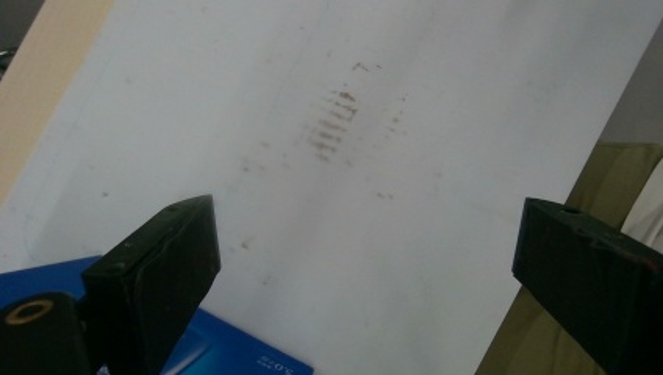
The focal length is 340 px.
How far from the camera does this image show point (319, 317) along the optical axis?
333 mm

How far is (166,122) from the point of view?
347 millimetres

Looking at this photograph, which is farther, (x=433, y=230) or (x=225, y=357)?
(x=433, y=230)

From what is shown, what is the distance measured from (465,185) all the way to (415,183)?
0.160 feet

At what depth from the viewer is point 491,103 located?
0.334m

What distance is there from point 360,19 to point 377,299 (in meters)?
0.280

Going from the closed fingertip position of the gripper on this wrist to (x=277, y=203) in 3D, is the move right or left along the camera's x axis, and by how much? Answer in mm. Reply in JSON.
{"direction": "left", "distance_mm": 64}

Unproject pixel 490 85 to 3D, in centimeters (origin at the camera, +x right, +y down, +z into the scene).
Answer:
(15.7, -10.2, 33.5)

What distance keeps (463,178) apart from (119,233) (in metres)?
0.350

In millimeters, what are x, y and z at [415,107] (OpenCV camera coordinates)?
(83, -80, 337)

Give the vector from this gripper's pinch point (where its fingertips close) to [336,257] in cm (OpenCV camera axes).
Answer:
(-0.5, 6.0, 22.1)

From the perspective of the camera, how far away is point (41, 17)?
1.173ft

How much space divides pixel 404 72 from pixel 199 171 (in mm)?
229

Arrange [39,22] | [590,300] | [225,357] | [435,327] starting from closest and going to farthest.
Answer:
[590,300] → [225,357] → [435,327] → [39,22]

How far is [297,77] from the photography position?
343mm

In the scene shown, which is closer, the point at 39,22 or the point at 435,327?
the point at 435,327

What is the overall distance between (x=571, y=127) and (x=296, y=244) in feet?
0.964

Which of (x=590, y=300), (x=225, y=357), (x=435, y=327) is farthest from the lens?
(x=435, y=327)

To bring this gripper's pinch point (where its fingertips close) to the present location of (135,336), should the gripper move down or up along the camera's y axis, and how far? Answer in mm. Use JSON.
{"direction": "down", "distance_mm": 20}

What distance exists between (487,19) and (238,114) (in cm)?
26.7

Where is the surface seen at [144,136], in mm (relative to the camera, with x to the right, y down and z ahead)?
(-193, -53, 347)

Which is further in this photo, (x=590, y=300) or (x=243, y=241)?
(x=243, y=241)

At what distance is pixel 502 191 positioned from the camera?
0.331 meters

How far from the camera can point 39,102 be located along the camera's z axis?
35.5cm

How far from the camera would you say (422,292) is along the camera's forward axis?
1.083 ft

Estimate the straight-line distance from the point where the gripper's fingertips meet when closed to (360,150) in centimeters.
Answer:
22.9

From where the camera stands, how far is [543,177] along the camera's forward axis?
0.330 meters
